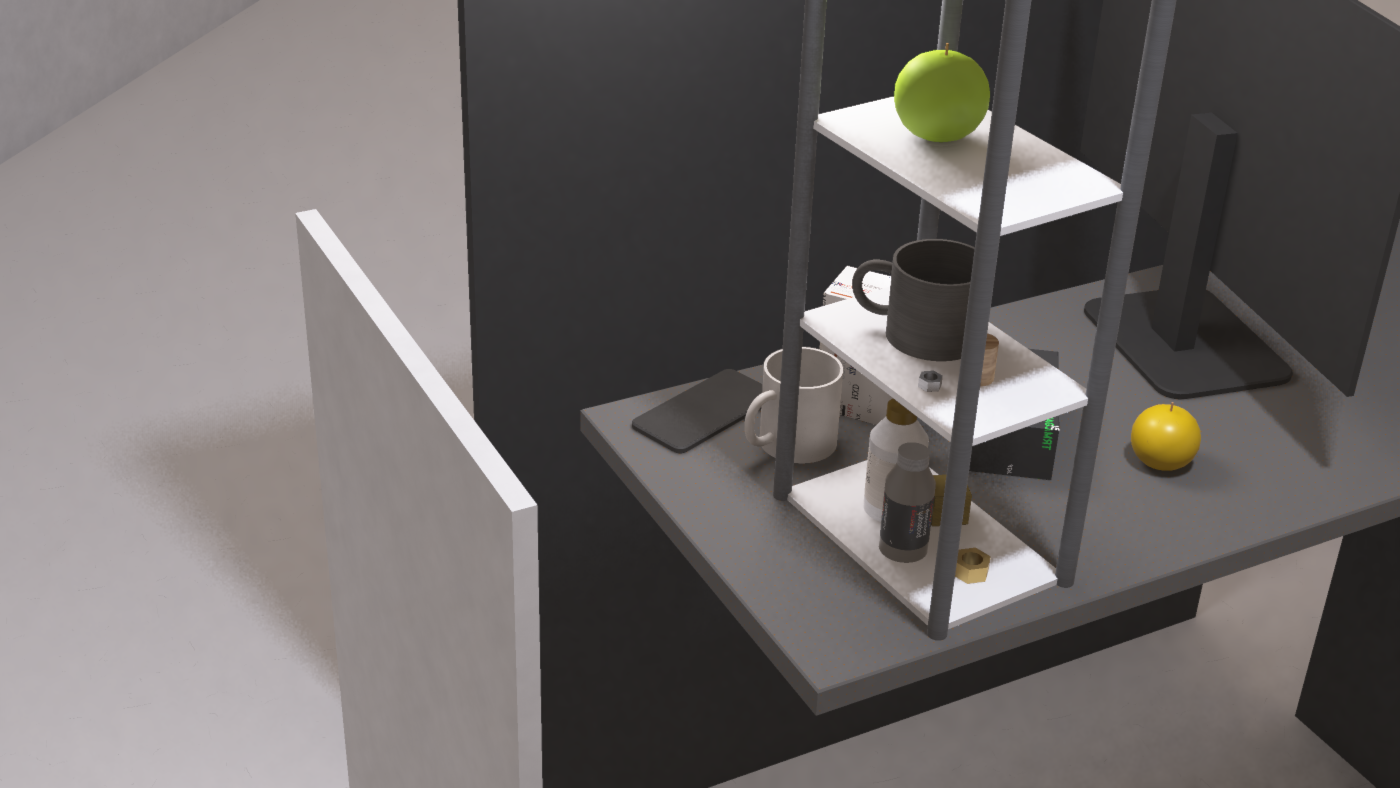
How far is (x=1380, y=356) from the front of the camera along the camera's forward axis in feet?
7.10

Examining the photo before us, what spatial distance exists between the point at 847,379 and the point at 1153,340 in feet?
1.33

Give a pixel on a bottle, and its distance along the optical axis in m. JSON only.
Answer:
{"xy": [908, 505], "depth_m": 1.756}

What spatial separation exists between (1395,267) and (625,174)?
977 mm

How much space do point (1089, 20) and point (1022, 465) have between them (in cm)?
79.9

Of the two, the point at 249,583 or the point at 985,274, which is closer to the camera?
the point at 985,274

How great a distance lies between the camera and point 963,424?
1.58 m

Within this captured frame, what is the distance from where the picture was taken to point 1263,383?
209.2 centimetres

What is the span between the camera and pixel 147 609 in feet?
10.46

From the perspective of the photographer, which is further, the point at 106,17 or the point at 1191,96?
the point at 106,17

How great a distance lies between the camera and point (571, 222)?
223.3 cm

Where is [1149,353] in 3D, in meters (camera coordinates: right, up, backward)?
(0.513, 0.046, -2.134)

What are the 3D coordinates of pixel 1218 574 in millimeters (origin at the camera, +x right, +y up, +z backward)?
(511, -178, -1841)

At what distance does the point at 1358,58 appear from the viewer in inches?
70.35

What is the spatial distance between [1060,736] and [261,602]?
1363 millimetres

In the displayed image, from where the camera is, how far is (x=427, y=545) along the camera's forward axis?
1.60 m

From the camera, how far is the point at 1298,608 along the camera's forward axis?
329.0 cm

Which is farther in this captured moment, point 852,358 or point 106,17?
point 106,17
